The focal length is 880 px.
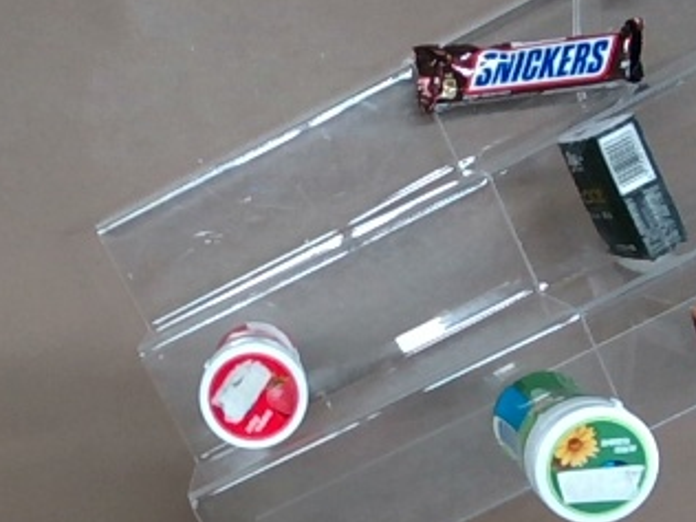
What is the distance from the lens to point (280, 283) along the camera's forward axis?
567 millimetres

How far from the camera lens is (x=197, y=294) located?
0.57 meters

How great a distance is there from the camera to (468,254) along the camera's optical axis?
0.58m

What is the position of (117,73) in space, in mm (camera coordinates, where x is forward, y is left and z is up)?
(556, 147, 119)

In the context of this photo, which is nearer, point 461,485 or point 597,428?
point 597,428

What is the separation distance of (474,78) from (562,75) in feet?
0.17

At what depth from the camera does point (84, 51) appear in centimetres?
55.3

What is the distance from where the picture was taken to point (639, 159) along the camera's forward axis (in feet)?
1.48

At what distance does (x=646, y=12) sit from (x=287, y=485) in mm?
376

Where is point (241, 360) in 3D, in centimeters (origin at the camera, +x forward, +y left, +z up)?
(40.7, 5.0, -4.7)

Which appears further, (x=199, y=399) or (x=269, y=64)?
(x=269, y=64)

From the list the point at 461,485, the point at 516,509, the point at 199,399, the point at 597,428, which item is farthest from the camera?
the point at 516,509

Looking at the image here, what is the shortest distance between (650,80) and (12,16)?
0.40 meters

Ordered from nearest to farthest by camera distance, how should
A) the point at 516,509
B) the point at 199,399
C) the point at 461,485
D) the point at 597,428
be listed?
the point at 597,428
the point at 199,399
the point at 461,485
the point at 516,509

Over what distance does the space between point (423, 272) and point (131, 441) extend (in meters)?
0.23

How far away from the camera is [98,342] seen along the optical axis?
1.868 feet

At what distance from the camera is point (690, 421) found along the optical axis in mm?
604

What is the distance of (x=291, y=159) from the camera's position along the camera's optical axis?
1.845 feet

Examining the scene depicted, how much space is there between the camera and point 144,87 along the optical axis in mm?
558

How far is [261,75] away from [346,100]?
57mm

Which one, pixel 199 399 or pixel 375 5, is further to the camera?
pixel 375 5

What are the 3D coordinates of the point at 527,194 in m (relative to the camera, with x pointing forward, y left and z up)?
(0.579, -0.115, 0.042)

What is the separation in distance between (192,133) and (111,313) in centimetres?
13.0
